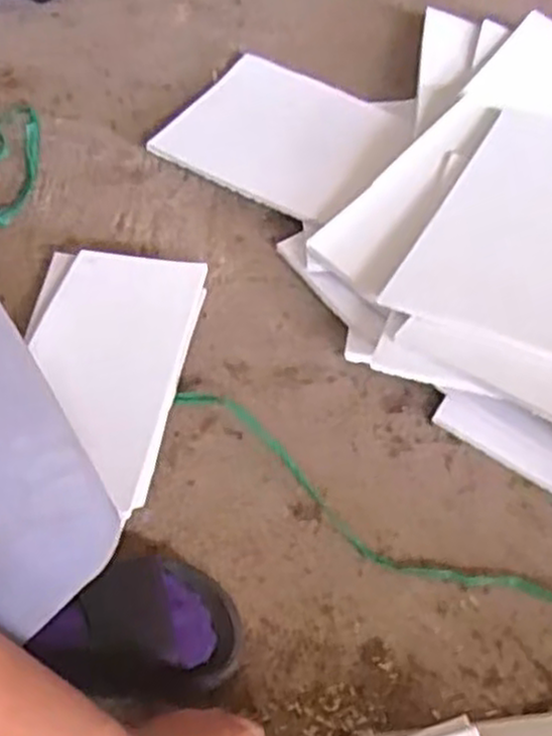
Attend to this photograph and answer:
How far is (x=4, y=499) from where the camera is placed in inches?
18.19

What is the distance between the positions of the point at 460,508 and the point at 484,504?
0.024 m

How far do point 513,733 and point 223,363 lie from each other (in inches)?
16.80

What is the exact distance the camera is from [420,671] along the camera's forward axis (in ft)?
2.212

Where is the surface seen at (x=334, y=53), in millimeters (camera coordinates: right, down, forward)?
(91, -492, 1227)

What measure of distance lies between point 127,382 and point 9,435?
1.026ft

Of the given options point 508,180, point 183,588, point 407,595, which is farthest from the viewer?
point 508,180

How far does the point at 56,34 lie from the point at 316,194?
444mm

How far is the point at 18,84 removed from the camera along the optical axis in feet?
3.224

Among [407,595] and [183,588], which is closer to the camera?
[183,588]

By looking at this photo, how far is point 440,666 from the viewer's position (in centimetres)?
67.6

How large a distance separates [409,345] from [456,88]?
37.5cm

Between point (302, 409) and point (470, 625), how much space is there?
0.842 ft

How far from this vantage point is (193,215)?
91.4 cm

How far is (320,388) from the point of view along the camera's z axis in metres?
0.817

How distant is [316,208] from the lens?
0.887 m

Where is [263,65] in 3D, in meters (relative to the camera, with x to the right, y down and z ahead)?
(-0.017, -0.393, 1.019)

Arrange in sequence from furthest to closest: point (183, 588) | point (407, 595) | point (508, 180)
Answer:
1. point (508, 180)
2. point (407, 595)
3. point (183, 588)

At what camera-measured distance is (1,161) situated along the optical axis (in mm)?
914

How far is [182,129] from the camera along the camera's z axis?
96.6cm

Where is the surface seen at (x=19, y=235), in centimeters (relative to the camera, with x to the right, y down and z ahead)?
(-28.9, -15.0, 87.9)
